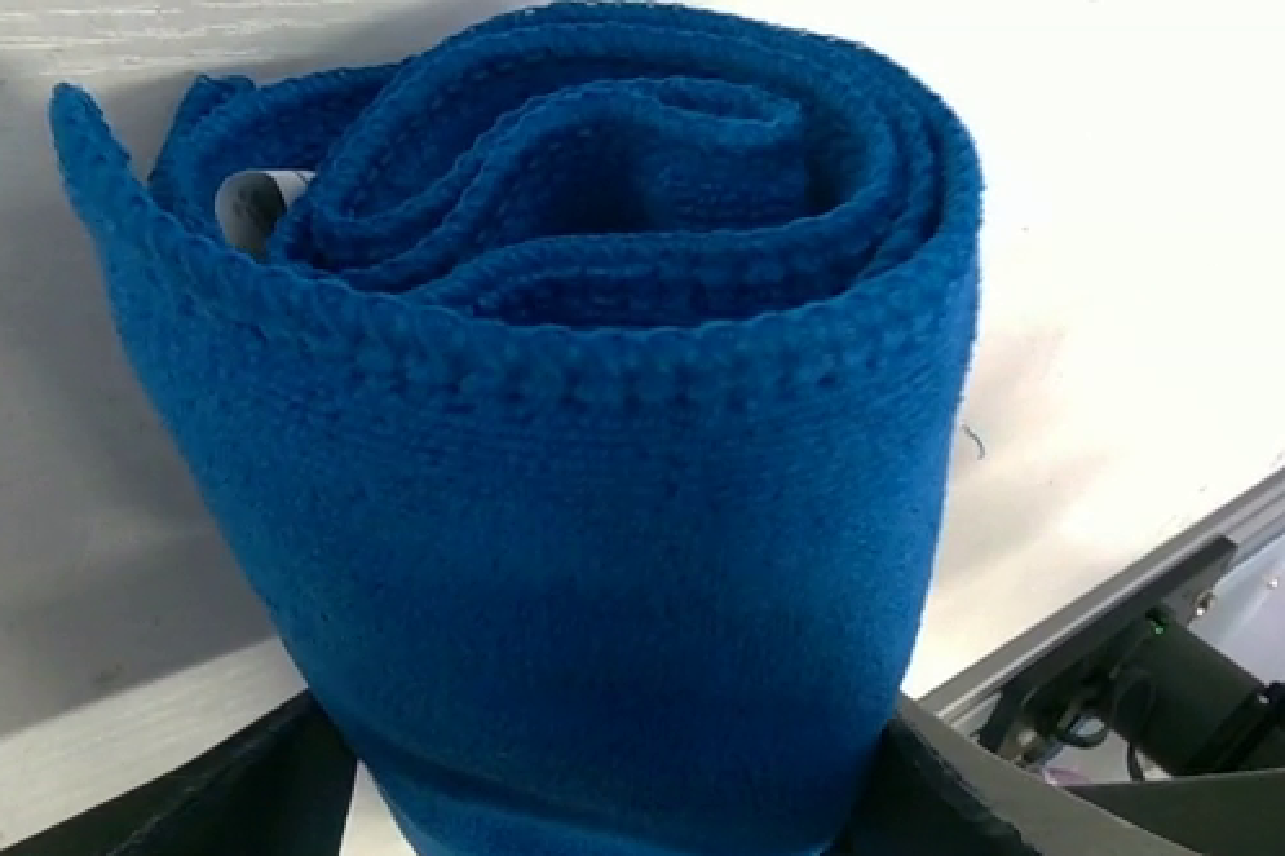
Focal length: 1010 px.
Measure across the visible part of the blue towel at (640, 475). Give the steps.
Real span ≈ 7.0 cm
Edges: (231, 545), (952, 422)
Span in pixels = √((952 − 231)² + (545 − 422)²) = 731 px
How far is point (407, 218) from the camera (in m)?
0.10
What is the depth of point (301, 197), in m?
0.10
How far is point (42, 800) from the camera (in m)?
0.15
